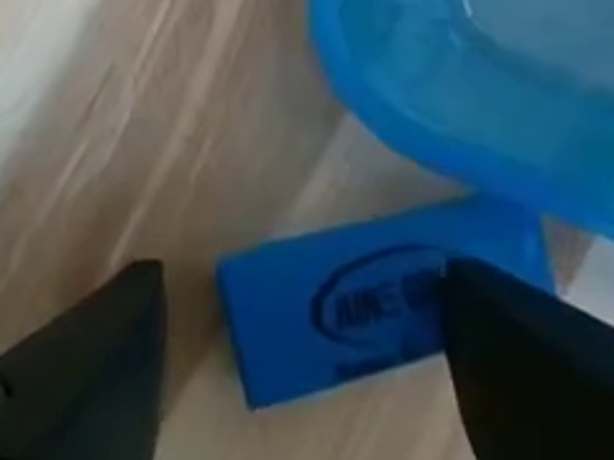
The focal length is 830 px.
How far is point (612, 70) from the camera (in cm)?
12.0
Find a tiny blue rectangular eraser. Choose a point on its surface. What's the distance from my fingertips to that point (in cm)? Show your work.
Where the fingertips would meet: at (297, 298), depth ≈ 11.0 cm
Tiny blue rectangular eraser: at (379, 300), depth ≈ 10.7 cm
Ahead = object depth - fingertip depth = 10.7 - 11.0 = -0.3 cm
Right of the fingertips ≈ 1.0 cm
Down from the fingertips ≈ 0.0 cm
Distance = √(ahead² + right² + down²) = √((-0.3)² + 1.0² + 0.0²) = 1.0 cm
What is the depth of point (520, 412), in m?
0.08
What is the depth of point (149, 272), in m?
0.10
